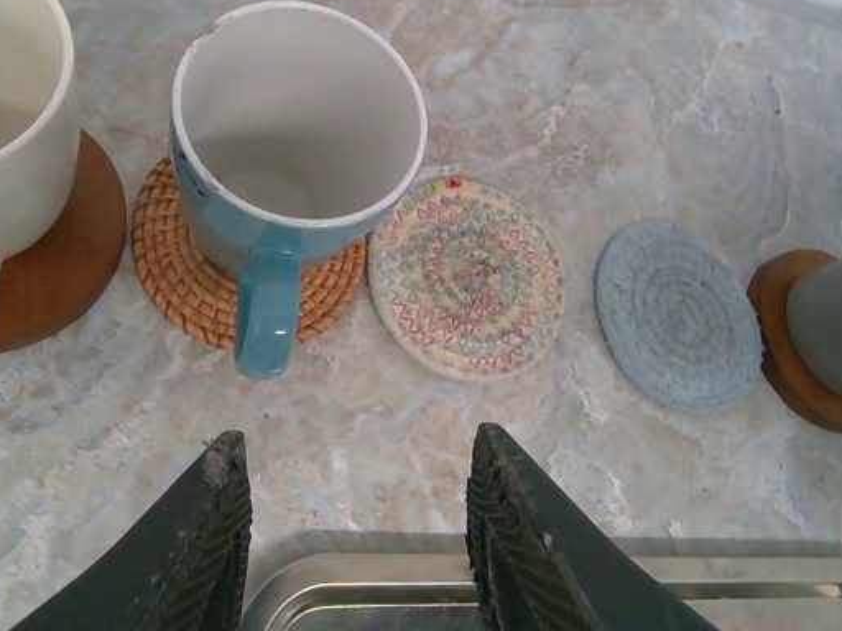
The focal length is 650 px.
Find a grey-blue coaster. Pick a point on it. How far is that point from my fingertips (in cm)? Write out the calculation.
Where the fingertips would meet: pixel (360, 461), depth ≈ 9.6 cm
Grey-blue coaster: pixel (680, 319), depth ≈ 35.1 cm
Ahead = object depth − fingertip depth = 35.1 − 9.6 = 25.5 cm
Right of the fingertips ≈ 17.9 cm
Down from the fingertips ≈ 1.1 cm
Distance = √(ahead² + right² + down²) = √(25.5² + 17.9² + 1.1²) = 31.2 cm
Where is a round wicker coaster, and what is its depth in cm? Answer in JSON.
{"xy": [183, 273], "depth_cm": 27.9}
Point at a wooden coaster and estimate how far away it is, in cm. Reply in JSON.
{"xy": [58, 278], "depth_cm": 25.7}
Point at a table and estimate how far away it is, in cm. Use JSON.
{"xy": [617, 56], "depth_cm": 42.3}
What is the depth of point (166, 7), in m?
0.332
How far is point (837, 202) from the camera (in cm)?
43.8
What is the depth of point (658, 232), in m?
0.370
